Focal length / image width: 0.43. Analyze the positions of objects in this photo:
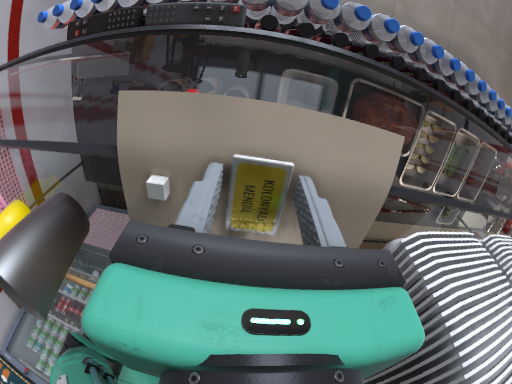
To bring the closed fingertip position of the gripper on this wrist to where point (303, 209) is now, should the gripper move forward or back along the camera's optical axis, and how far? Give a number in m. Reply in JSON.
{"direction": "back", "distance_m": 0.029}

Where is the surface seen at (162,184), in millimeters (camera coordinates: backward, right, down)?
(-157, -71, -6)

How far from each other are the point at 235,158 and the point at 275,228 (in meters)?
0.072

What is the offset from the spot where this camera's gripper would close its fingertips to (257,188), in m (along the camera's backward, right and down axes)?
(-0.001, -0.001, 0.006)

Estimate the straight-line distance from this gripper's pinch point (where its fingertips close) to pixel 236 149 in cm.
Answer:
2.9

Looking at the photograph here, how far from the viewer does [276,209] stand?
0.579 feet

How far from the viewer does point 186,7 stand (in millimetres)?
265

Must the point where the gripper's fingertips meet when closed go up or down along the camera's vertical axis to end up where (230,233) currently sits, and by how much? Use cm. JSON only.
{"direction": "down", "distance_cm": 4.6}

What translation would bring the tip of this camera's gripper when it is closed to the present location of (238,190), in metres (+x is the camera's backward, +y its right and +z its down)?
(-0.003, -0.016, 0.007)

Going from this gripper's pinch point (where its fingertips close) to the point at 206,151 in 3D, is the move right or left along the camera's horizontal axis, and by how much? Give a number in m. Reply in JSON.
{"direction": "left", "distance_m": 0.039}

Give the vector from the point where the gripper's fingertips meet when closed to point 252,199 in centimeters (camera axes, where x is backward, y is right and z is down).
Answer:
(-0.7, -0.5, 1.4)

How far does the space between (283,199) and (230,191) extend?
42mm

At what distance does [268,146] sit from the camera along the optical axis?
0.156m

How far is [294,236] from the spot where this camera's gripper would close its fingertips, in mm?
69

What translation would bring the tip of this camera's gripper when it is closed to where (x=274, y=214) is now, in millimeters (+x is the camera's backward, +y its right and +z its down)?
(-15, 13, 27)

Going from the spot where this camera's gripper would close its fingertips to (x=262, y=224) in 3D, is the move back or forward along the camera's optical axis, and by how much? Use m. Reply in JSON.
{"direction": "forward", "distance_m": 0.020}

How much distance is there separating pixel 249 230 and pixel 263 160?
6.6cm

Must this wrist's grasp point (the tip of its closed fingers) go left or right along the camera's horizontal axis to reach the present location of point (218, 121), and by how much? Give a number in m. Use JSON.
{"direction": "left", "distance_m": 0.029}

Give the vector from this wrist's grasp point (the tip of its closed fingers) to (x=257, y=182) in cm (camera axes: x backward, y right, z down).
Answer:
(0.1, -0.1, 0.1)

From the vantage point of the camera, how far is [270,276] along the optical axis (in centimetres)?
6.6
